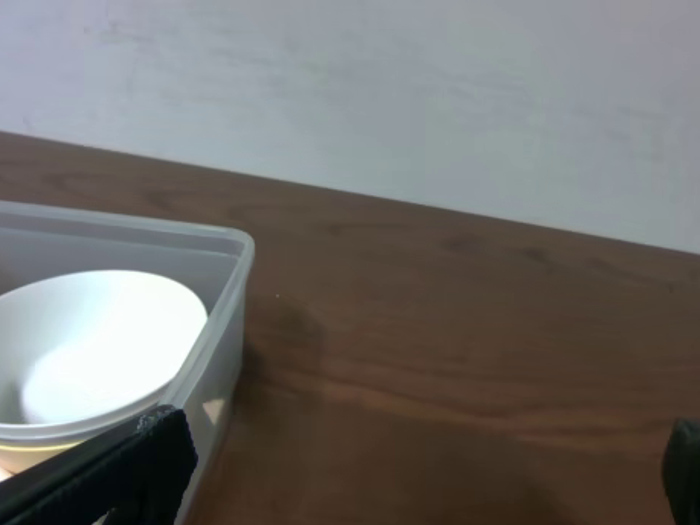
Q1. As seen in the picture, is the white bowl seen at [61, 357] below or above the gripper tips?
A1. above

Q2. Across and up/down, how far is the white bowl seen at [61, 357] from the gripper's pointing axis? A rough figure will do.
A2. 19 centimetres left / 7 centimetres down

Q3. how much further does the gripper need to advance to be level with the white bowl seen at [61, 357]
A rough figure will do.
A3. 14 centimetres

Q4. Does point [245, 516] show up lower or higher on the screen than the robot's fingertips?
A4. lower

